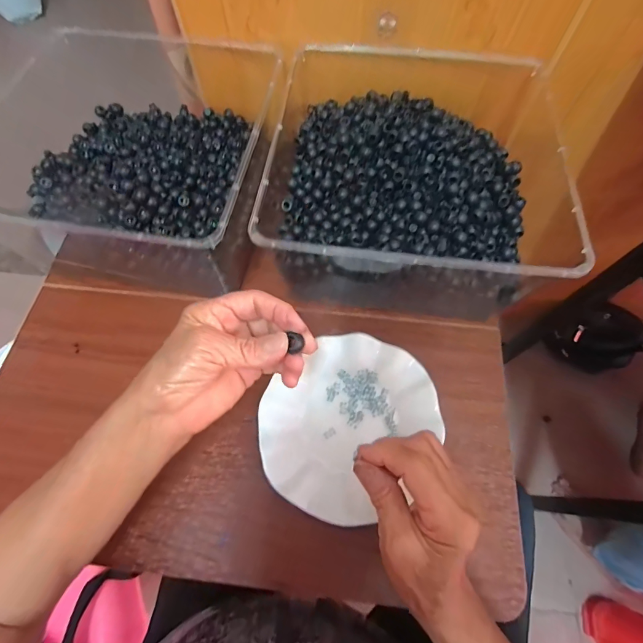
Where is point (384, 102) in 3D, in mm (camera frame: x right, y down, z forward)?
(79, -275, 445)

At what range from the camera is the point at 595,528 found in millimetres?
719

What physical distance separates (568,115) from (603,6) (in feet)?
0.41

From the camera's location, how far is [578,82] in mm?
451

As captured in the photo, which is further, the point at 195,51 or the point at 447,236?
the point at 195,51

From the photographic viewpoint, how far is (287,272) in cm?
37.7

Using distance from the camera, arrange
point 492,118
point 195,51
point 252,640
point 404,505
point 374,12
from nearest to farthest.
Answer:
point 404,505
point 252,640
point 374,12
point 195,51
point 492,118

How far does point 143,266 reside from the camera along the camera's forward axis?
0.39 m

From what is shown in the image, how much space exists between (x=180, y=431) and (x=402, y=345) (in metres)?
0.28

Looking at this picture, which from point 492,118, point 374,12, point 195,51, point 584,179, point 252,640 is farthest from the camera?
point 584,179

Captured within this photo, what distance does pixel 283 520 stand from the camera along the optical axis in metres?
0.35

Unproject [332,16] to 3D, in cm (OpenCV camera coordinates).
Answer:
(1.2, -35.3, 41.0)

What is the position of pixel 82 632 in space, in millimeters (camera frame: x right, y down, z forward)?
(-313, 409, 464)

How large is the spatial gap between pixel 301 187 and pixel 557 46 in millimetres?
349

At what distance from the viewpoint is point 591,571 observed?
2.414 ft

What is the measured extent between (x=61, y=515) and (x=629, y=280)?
0.77 meters

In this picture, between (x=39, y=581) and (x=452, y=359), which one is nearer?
(x=39, y=581)

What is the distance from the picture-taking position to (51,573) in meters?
0.25

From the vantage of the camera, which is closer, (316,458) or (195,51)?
(316,458)

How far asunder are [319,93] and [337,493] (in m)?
0.50

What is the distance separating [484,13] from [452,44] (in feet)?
0.13

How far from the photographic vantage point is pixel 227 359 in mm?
229

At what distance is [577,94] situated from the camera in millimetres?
464
